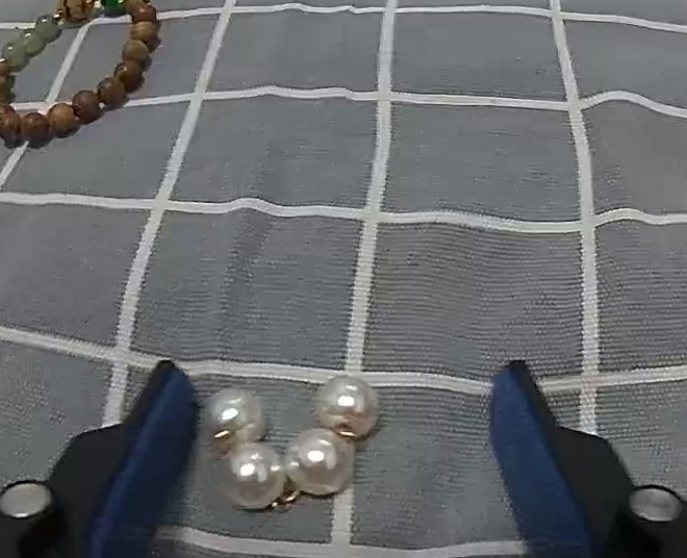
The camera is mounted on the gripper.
**Question:** Distance from camera to pixel 390,208: does it exceed 9 in?
**Answer:** No.

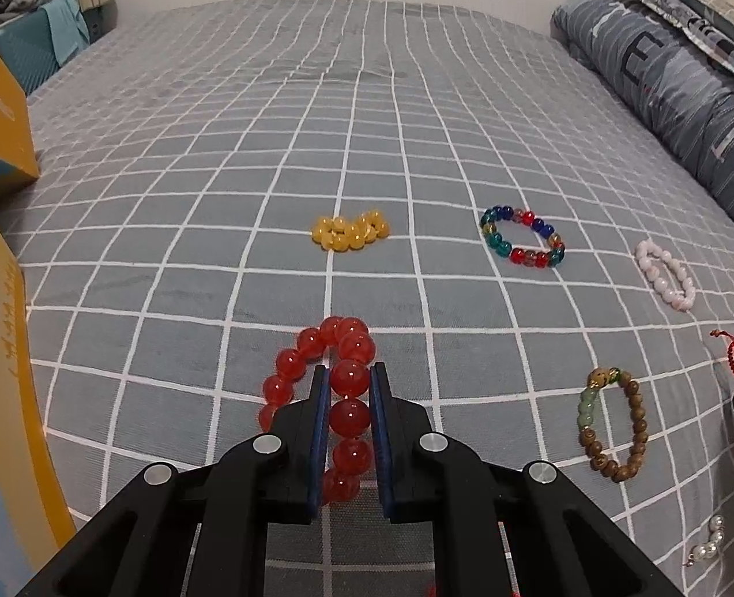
**Question:** Distance from camera to pixel 394,494: does it exceed 1 in?
**Answer:** Yes.

